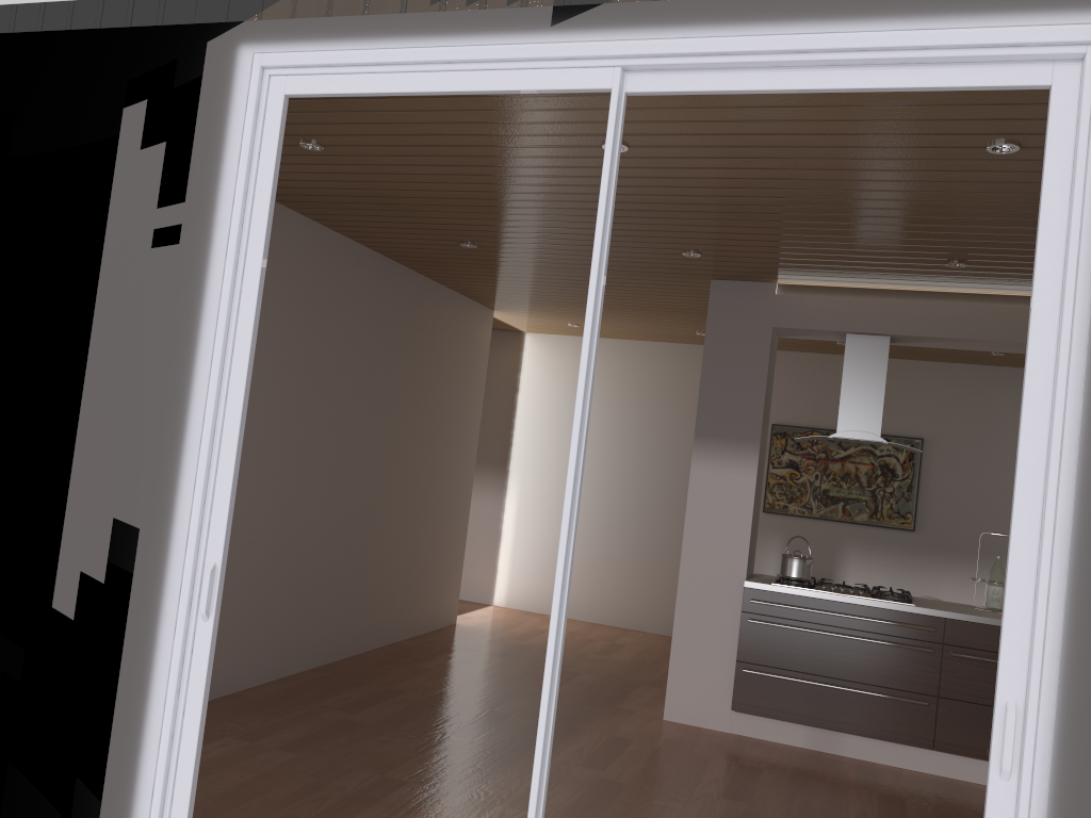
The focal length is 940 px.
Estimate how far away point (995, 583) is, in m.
5.43
